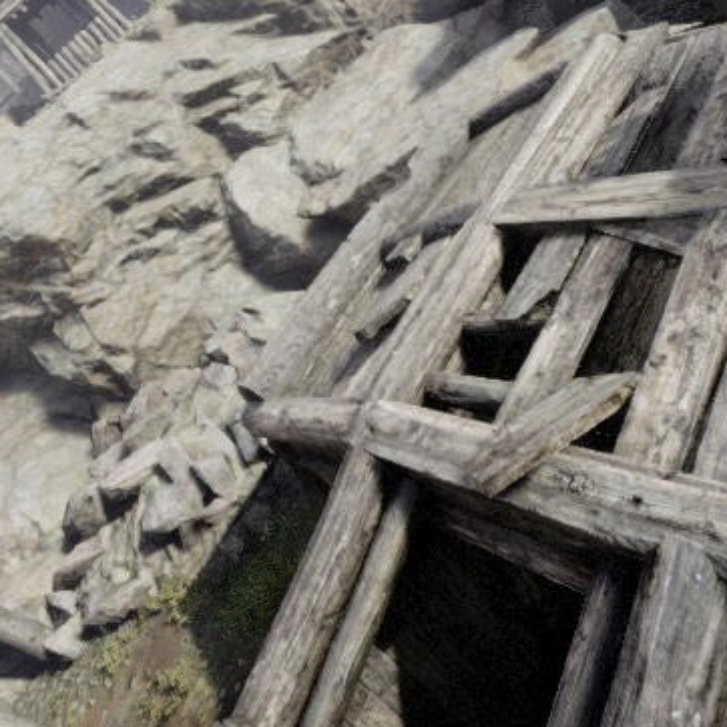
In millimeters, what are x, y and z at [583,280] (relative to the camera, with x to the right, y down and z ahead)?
(1472, -587, 4378)

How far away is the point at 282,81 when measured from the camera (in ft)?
47.3

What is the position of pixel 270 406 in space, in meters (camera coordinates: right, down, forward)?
(-0.92, 0.38, 6.32)

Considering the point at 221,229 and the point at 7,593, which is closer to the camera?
the point at 7,593

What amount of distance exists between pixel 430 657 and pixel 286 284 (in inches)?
382

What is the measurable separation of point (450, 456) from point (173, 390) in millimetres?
9814

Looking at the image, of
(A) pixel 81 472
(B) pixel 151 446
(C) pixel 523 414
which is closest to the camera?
(C) pixel 523 414

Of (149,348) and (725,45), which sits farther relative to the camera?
(149,348)

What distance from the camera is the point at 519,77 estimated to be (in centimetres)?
966

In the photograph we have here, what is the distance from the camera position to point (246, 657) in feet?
29.5

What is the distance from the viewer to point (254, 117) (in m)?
14.1

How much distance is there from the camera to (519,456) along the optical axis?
11.4ft

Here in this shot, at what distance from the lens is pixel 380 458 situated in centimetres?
446

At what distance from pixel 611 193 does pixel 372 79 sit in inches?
438

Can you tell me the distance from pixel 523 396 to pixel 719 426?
46.5 inches

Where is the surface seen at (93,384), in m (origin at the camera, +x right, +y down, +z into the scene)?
(-5.61, 0.37, 13.27)

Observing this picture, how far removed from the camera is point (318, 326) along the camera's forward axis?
6.75 metres

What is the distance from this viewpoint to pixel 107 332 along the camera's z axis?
1299cm

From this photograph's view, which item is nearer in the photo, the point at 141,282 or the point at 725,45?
the point at 725,45

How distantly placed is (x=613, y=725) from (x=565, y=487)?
0.98 meters

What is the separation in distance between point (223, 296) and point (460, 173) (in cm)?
785

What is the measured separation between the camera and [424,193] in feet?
24.5

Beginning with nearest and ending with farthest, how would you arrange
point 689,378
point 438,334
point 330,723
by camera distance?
1. point 689,378
2. point 330,723
3. point 438,334
